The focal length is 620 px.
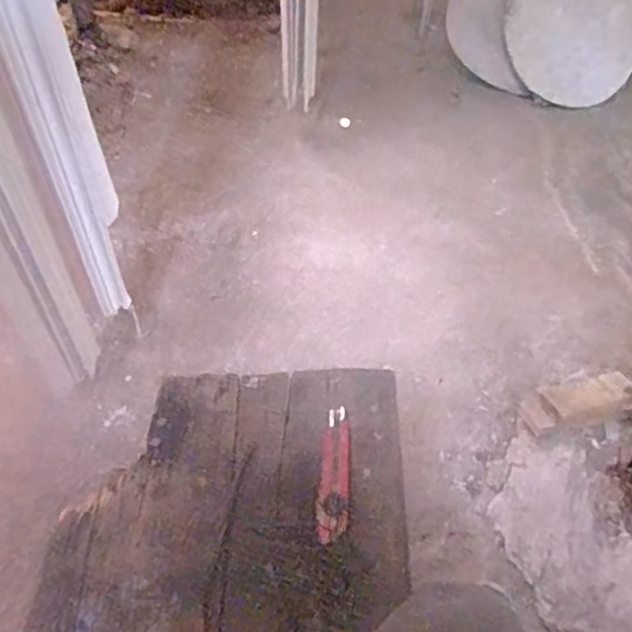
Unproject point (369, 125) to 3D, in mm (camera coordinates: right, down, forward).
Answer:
(169, -597, 1951)

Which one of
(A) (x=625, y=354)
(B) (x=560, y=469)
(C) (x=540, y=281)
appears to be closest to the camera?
(B) (x=560, y=469)

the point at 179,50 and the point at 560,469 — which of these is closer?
the point at 560,469

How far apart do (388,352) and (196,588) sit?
2.756 feet

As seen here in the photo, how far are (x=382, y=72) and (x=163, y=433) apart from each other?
1806 millimetres

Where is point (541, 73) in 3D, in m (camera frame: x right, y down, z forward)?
(0.680, -0.729, 1.875)

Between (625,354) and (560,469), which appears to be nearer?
(560,469)

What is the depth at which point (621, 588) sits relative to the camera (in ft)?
3.41

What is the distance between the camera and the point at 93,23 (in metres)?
2.16

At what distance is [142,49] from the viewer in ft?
7.01

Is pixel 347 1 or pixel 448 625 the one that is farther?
pixel 347 1

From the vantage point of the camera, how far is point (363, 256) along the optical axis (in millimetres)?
1566

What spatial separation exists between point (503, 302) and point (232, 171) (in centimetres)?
83.3

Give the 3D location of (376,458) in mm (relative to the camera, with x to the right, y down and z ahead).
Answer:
(63, 148, 648)

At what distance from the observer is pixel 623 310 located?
55.47 inches

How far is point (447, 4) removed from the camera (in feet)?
6.62

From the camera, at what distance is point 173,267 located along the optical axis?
4.918 ft

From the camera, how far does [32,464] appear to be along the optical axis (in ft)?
3.85

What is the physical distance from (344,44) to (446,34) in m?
0.39

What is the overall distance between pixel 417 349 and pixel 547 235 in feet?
1.61

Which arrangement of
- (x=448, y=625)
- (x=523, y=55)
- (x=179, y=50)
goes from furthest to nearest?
(x=179, y=50) → (x=523, y=55) → (x=448, y=625)

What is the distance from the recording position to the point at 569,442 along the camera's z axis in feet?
3.71

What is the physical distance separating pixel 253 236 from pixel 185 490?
3.257ft
